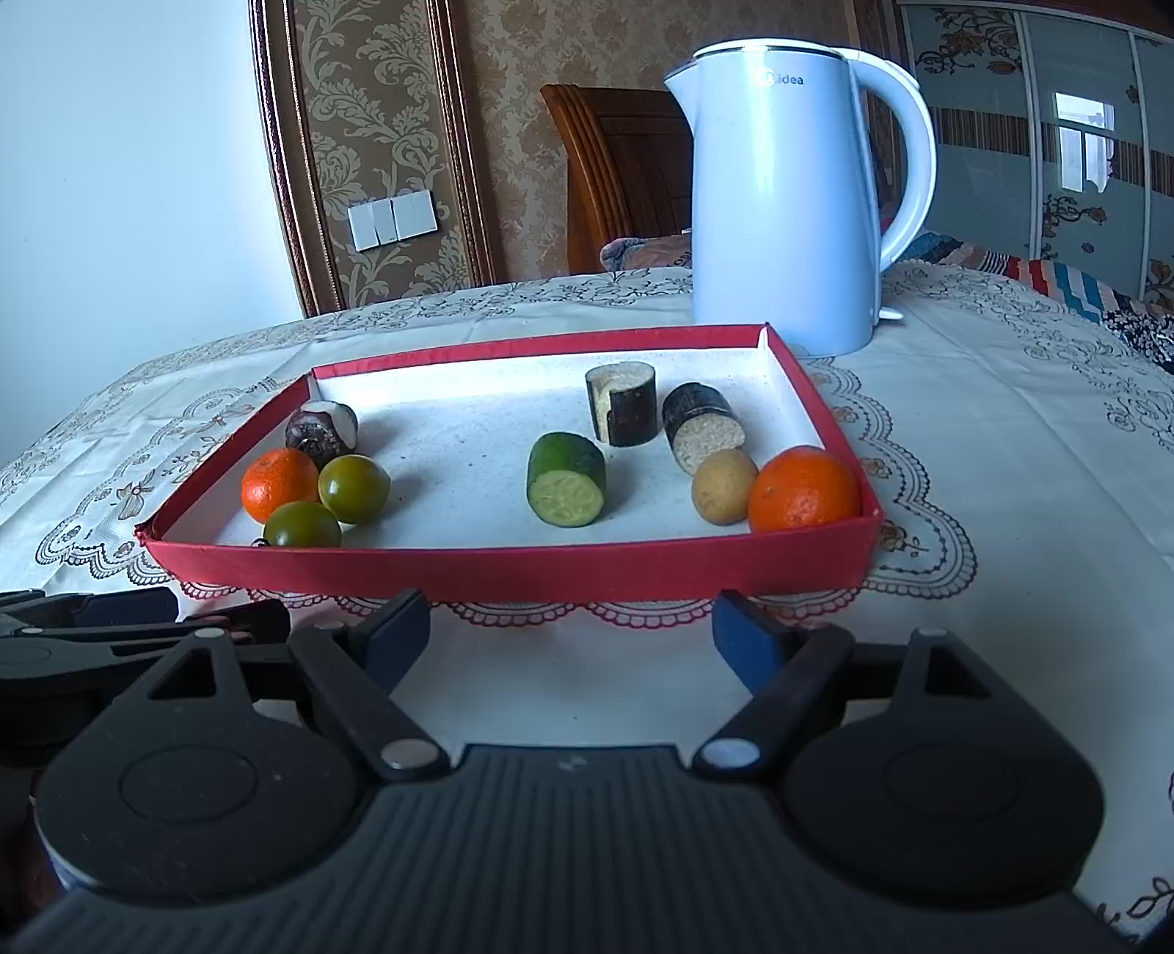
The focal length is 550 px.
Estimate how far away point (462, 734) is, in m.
0.151
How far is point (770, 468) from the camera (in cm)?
18.9
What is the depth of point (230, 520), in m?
0.268
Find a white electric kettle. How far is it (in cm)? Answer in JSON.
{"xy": [789, 191], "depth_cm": 32.0}
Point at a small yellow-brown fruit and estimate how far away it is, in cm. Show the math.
Location: (723, 486)
Edges: (712, 524), (732, 449)
Size in the image = sqrt((732 - 712)^2 + (524 - 449)^2) = 78 px
Physical size ≈ 3.1 cm
Distance from the camera = focal length * physical size / size in the image = 550 * 3.1 / 78 = 21.9 cm
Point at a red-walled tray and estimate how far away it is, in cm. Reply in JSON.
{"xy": [514, 569], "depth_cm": 18.1}
